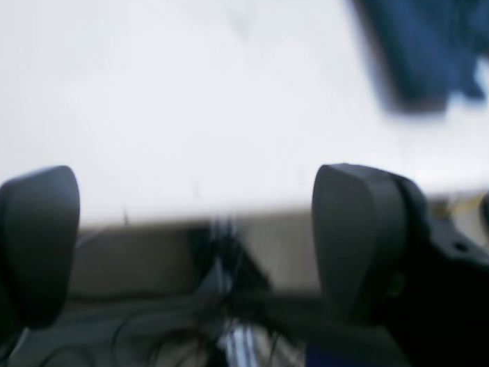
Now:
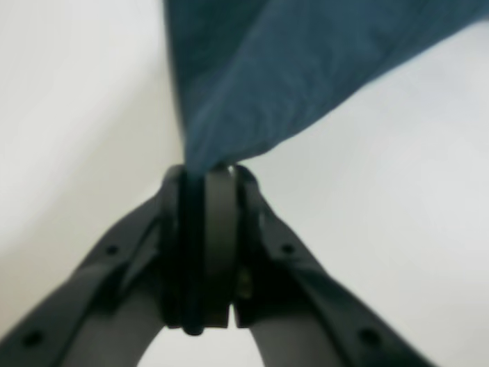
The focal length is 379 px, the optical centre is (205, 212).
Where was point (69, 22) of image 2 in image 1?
out of view
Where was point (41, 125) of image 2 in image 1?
out of view
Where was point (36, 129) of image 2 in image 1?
out of view
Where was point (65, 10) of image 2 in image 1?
out of view
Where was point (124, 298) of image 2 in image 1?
on the gripper
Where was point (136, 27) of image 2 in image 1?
out of view
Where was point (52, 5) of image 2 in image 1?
out of view
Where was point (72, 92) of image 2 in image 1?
out of view
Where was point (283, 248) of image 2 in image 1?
on the gripper
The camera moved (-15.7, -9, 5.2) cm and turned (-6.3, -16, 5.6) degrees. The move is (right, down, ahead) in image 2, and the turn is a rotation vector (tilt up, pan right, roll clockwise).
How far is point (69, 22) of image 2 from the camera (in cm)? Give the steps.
Same point in image 1: out of view, so can't triangulate
Estimated depth ~ 18.0 cm
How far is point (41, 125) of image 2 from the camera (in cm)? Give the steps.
Same point in image 1: out of view, so can't triangulate
Estimated depth ~ 18.1 cm
